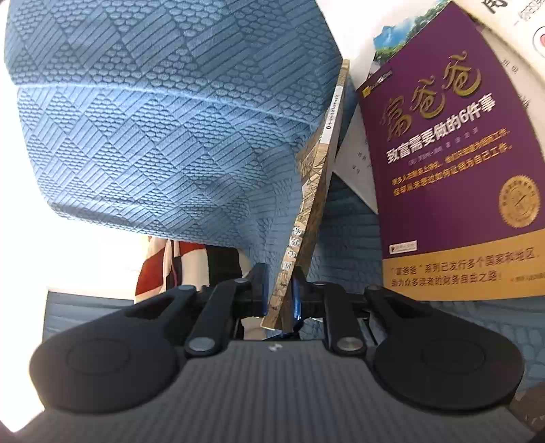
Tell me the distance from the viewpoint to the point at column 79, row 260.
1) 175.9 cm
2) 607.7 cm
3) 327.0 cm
1

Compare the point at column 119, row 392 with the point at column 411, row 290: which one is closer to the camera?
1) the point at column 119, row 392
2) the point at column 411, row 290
1

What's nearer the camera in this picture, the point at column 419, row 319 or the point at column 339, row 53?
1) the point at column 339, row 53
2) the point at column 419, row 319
2

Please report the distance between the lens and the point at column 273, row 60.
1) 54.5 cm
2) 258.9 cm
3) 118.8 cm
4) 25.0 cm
4

